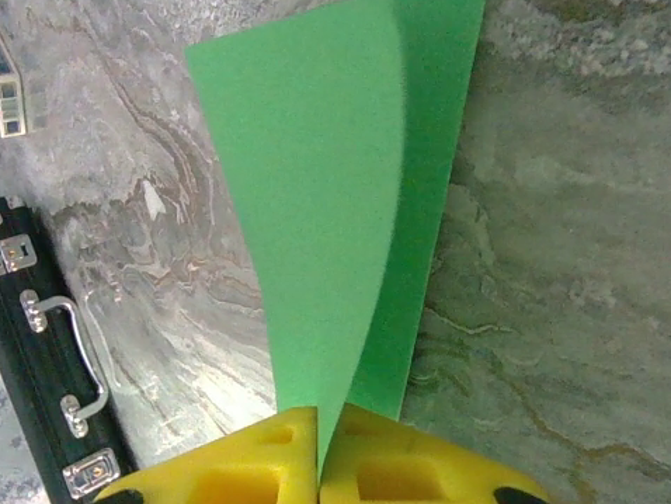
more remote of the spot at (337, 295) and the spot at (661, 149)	The spot at (337, 295)
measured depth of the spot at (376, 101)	11cm
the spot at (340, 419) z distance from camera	9cm
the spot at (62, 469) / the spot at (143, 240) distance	29cm
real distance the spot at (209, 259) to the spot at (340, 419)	13cm
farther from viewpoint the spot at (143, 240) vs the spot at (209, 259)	The spot at (143, 240)
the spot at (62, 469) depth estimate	45cm
